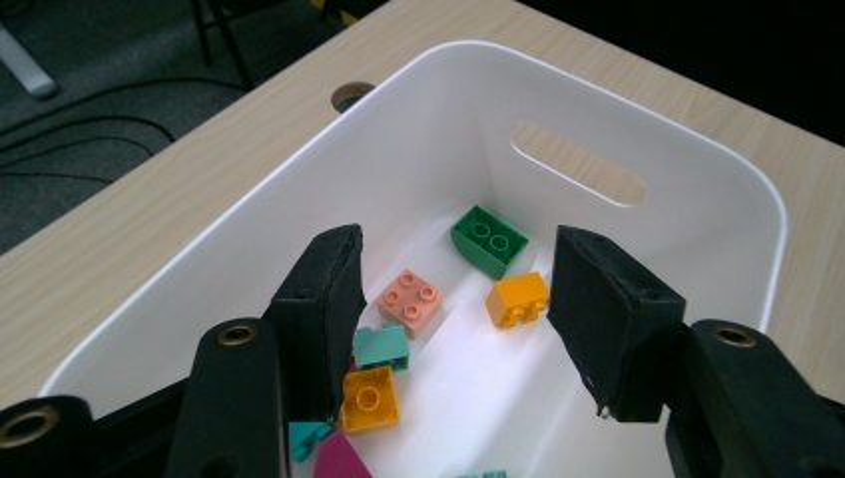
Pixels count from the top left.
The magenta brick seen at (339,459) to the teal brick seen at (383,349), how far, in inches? Around 2.4 inches
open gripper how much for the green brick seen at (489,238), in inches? Around 1.9 inches
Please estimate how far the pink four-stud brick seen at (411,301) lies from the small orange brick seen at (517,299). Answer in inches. Around 2.6 inches
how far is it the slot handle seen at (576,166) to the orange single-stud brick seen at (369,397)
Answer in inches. Around 10.4 inches
